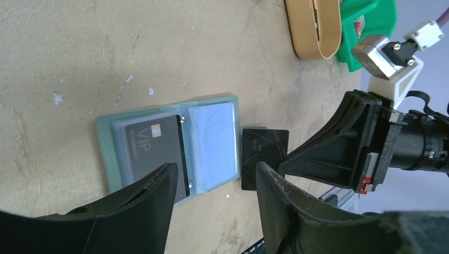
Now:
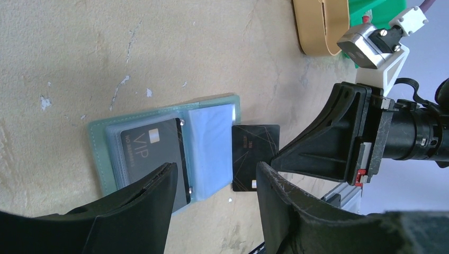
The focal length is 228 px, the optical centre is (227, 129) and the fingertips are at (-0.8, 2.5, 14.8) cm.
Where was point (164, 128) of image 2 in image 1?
[165, 124]
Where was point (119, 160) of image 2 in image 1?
[124, 152]
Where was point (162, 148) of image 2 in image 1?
[164, 143]
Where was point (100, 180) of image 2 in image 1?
[106, 171]
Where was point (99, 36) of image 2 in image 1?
[106, 39]
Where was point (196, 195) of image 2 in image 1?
[196, 189]
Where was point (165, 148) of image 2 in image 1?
[166, 143]
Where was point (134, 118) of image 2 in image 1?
[138, 114]
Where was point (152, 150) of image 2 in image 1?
[154, 144]
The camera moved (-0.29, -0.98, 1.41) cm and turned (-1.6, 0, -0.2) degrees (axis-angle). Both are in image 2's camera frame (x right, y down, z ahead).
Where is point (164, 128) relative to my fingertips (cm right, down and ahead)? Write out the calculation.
In image 1: (165, 124)
Lens distortion: small
Without the rotation = (165, 124) rotated by (1.6, 0, 0.2) degrees = (165, 117)
Disparity in y = 117 − 128 = -11 px
Pixels from centre = 117 − 129 = -12 px
Depth = (focal length × move down − pixels from centre × move ahead) ÷ disparity = (228 × (-0.98) − (-12) × 1.41) ÷ (-11) = (-223.44 − (-16.92)) ÷ (-11) = -206.52 ÷ (-11) = 18.8 cm
Right of the camera = (x − centre x) × depth ÷ focal length = (164 − 227) × 18.8 ÷ 228 = -5.2 cm
Down from the camera = (y − centre y) × depth ÷ focal length = (128 − 129) × 18.8 ÷ 228 = -0.1 cm
From the fingertips = (right, down, depth) − fingertips = (-5.2, -0.1, 18.8) − (-0.8, 2.5, 14.8) = (-4.4, -2.6, 4.0) cm
Would the fingertips close on that exact spot? no
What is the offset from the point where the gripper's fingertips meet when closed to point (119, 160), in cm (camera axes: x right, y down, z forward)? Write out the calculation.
In image 1: (124, 152)
Lens distortion: small
Without the rotation = (124, 152) rotated by (1.6, 0, 0.2) degrees = (124, 145)
Disparity in y = 145 − 160 = -15 px
Pixels from centre = 145 − 129 = 16 px
Depth = (focal length × move down − pixels from centre × move ahead) ÷ disparity = (228 × (-0.98) − 16 × 1.41) ÷ (-15) = (-223.44 − 22.56) ÷ (-15) = -246 ÷ (-15) = 16.4 cm
Right of the camera = (x − centre x) × depth ÷ focal length = (119 − 227) × 16.4 ÷ 228 = -7.8 cm
Down from the camera = (y − centre y) × depth ÷ focal length = (160 − 129) × 16.4 ÷ 228 = 2.2 cm
From the fingertips = (right, down, depth) − fingertips = (-7.8, 2.2, 16.4) − (-0.8, 2.5, 14.8) = (-7.0, -0.3, 1.6) cm
Would the fingertips close on that exact spot? no
